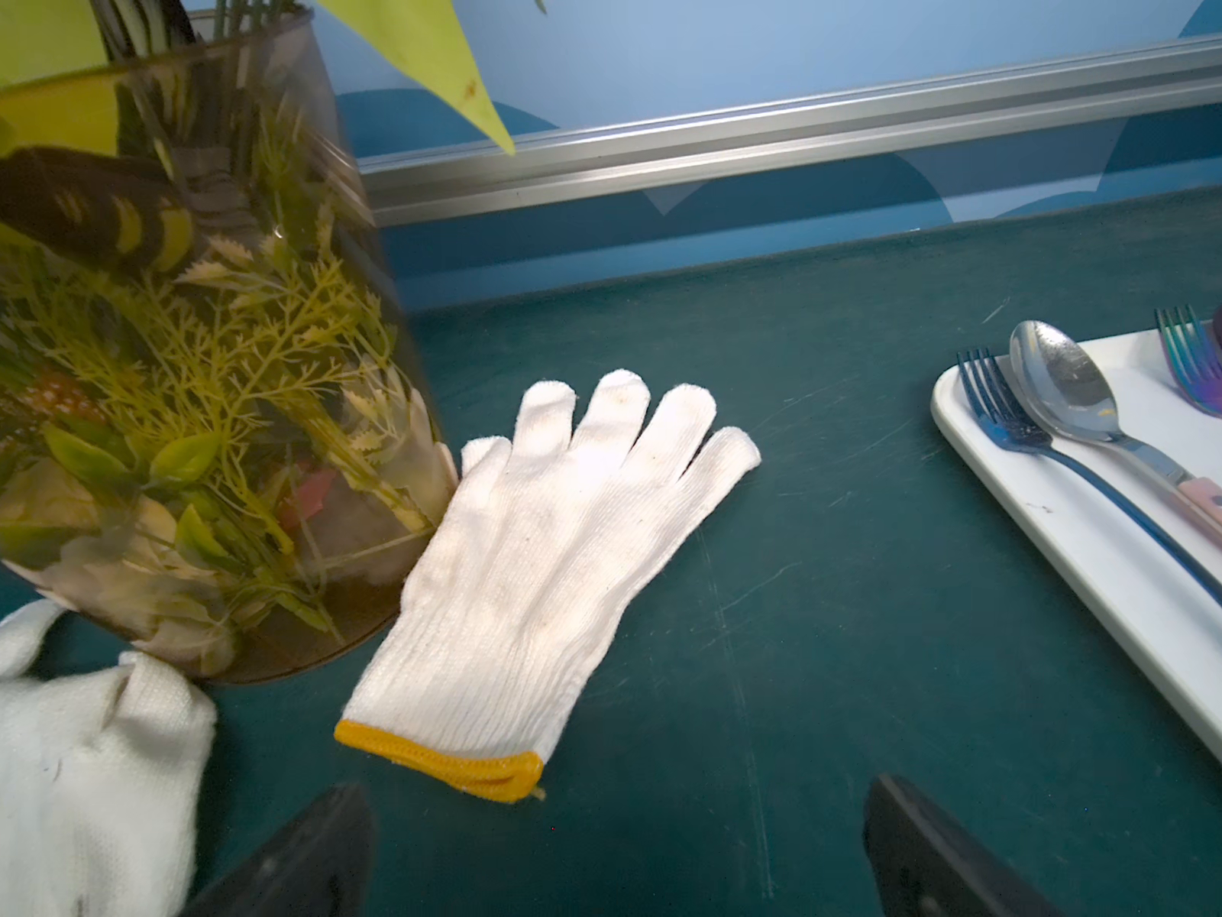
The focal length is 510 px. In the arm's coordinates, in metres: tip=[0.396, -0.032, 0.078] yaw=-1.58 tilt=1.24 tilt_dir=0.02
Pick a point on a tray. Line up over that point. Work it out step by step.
Tray: at (1084, 579)
Going straight down, the gripper lands at: (643, 859)
Offset right in the picture ≈ 0.166 m
Offset up in the picture ≈ 0.077 m
Picture right, in the arm's axes = (cos(yaw), sin(yaw)) = (cos(-1.58), sin(-1.58)) = (-0.009, -1.000)
Picture up, in the arm's axes = (-sin(yaw), cos(yaw)) = (1.000, -0.009)
Move = offset right × picture right + offset up × picture up = 0.166 × (-0.009, -1.000) + 0.077 × (1.000, -0.009) = (0.076, -0.167) m
Goal = tip + move = (0.396, -0.032) + (0.076, -0.167) = (0.472, -0.199) m
Length of the move = √(0.076² + (-0.167)²) = 0.183 m
Lined up to begin with (within 0.02 m)? 0.183 ≥ 0.02, so no
